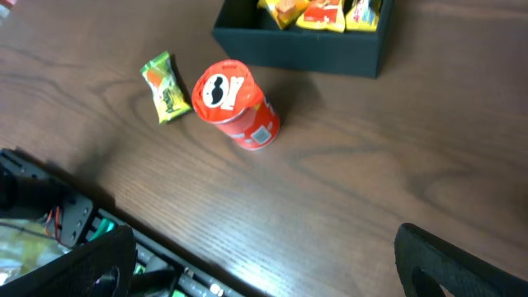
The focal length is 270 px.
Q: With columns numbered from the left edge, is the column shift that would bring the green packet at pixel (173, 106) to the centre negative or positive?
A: positive
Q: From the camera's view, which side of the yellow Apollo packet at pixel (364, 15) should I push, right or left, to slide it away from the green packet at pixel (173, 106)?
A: left
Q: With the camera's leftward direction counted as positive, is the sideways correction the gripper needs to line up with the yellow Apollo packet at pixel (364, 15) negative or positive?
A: negative
